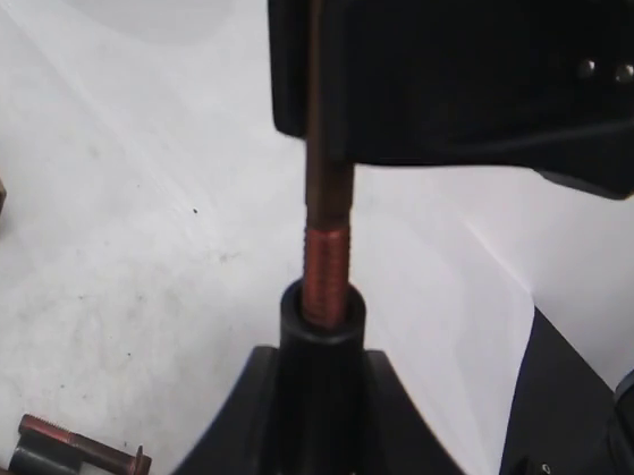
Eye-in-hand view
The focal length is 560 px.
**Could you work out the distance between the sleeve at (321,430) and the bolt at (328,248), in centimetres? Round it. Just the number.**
3

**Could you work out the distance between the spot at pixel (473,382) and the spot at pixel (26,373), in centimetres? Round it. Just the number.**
31

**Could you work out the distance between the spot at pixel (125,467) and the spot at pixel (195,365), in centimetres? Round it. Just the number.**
7

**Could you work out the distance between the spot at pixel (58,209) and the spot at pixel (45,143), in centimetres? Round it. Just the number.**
5

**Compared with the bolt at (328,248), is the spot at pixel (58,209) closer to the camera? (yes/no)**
no

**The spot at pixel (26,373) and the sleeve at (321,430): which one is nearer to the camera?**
sleeve at (321,430)

